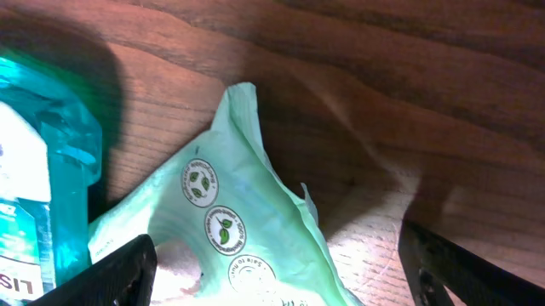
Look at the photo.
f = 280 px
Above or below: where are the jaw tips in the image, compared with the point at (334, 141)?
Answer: below
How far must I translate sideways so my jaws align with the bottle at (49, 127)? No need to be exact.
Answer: left 3 in
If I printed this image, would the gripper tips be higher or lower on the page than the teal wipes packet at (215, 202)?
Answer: lower
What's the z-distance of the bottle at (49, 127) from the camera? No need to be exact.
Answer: around 4 in
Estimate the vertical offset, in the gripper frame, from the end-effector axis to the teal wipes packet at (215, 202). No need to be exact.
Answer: up 1 in
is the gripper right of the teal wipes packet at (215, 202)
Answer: yes
